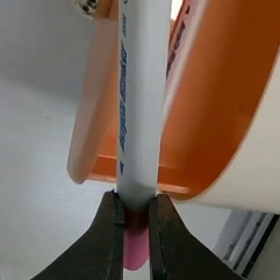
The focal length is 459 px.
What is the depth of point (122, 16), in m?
0.111
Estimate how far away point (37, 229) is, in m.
0.476
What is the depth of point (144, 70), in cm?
11.7
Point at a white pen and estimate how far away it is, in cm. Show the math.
Pixel: (141, 48)
Opposite edges: (119, 32), (168, 35)
Size in pixels = √((168 - 119)² + (35 - 32)²) = 49 px
True size ≈ 1.2 cm
Distance = focal length · true size / size in pixels = 459 · 1.2 / 49 = 11.2 cm
